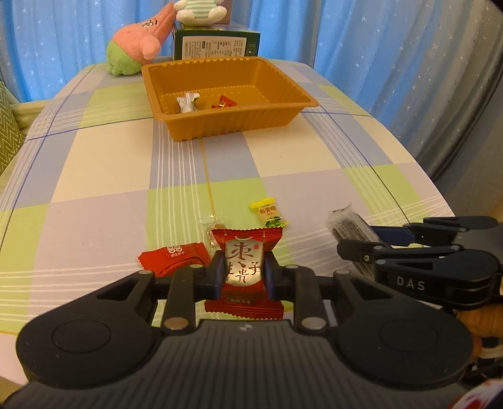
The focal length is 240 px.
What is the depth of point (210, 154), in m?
0.335
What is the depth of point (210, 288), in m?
0.091
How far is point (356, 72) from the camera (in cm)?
78.8
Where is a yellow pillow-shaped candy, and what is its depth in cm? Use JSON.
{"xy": [269, 212], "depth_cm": 26.8}
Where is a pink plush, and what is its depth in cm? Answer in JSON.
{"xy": [141, 44], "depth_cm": 43.7}
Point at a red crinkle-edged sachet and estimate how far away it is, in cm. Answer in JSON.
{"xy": [245, 271], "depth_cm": 13.7}
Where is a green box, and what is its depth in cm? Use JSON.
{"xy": [217, 44], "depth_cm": 46.0}
